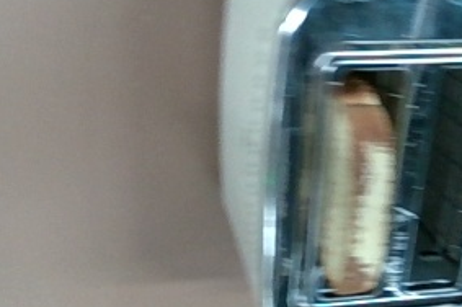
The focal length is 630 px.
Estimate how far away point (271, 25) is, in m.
0.322
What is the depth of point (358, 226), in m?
0.301
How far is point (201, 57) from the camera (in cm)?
48.7
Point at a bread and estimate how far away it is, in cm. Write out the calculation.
Location: (361, 139)
Edges: (354, 293), (362, 79)
Apparent span = sqrt((362 - 354)^2 + (293 - 79)^2) = 214 px
Actual span ≈ 11.0 cm
Depth = focal length * actual span / apparent span = 630 * 11.0 / 214 = 32.4 cm
